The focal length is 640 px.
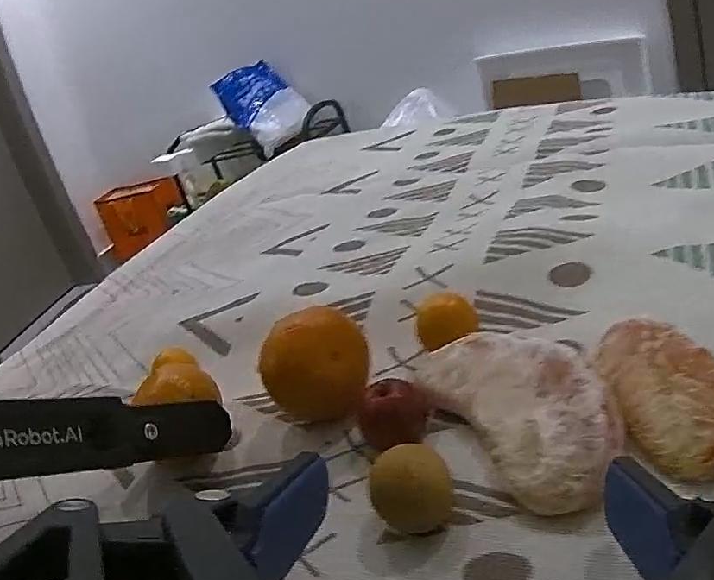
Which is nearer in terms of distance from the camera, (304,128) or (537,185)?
(537,185)

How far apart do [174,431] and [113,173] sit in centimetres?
270.8

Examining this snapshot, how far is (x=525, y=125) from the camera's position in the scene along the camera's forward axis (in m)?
0.459

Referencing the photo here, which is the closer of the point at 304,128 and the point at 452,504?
the point at 452,504

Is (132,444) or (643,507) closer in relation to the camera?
(643,507)

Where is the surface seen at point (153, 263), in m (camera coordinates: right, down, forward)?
(-0.149, -0.020, 0.454)

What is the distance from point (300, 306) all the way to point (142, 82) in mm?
2280

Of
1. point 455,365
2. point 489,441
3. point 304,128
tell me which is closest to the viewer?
point 489,441

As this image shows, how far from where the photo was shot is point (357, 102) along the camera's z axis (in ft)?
6.348

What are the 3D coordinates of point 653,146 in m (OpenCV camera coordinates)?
(0.175, -0.089, 0.352)

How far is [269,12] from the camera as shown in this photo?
1904 mm

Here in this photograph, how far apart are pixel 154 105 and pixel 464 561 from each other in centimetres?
242.8

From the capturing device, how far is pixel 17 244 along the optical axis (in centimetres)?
251.7

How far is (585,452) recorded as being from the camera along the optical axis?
0.168 m

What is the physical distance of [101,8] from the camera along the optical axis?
218.4 centimetres

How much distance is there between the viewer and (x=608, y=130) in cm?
39.4

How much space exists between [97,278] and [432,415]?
2797mm

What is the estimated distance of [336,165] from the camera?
20.31 inches

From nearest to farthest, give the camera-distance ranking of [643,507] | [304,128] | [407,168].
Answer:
[643,507] → [407,168] → [304,128]

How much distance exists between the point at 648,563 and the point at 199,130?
208.5 cm

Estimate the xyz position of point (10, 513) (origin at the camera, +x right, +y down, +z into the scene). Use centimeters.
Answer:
(-16.0, 9.7, 24.9)

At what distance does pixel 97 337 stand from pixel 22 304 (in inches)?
99.09

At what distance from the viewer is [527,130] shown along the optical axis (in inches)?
17.56
